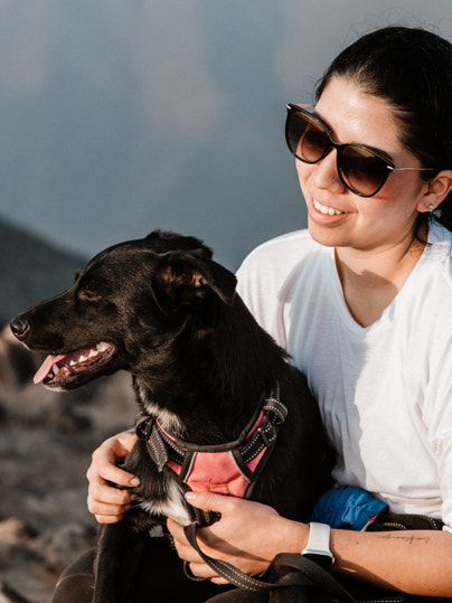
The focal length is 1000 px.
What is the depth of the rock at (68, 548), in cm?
501.6
